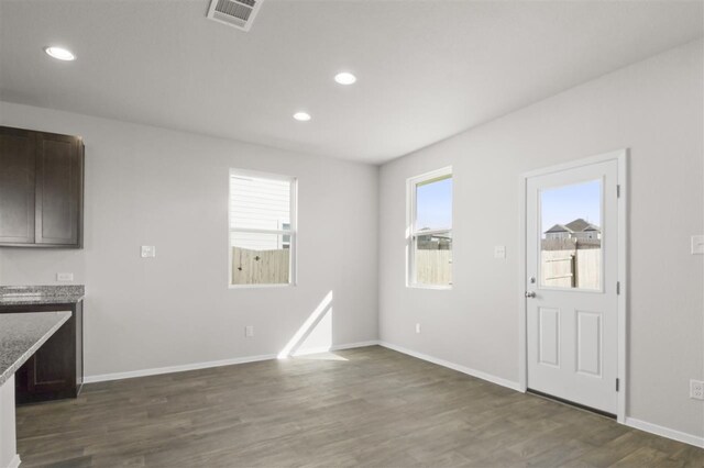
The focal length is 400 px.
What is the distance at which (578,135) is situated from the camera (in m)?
3.45

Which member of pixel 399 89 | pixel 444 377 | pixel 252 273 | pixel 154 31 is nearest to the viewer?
pixel 154 31

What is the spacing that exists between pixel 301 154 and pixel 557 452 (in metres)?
4.35

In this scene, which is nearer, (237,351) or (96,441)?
(96,441)

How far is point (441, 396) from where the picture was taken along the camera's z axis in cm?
373

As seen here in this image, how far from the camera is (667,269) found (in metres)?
2.85

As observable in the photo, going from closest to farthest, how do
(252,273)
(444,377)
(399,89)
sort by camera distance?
(399,89), (444,377), (252,273)

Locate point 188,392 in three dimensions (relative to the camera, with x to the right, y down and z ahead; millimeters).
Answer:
(-1547, 1505, 3809)

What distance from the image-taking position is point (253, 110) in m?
4.00

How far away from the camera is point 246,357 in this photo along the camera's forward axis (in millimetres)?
4977

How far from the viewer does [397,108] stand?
154 inches

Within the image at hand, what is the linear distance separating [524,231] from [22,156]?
4.68 m

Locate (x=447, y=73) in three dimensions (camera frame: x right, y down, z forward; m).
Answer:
(0.76, -1.28, 3.19)

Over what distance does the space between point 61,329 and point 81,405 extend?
703 mm

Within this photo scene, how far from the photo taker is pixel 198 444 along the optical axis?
2748 mm

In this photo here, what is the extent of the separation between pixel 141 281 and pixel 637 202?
15.5 feet

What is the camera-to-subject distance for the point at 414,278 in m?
5.57

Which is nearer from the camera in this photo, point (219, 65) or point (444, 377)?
point (219, 65)

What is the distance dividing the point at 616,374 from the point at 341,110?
10.8 ft

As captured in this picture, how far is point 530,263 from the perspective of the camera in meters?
3.82

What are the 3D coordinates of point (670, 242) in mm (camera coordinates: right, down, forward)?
(2253, 58, 2846)

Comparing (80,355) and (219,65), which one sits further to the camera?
(80,355)

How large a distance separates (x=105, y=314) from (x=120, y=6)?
3.09 metres
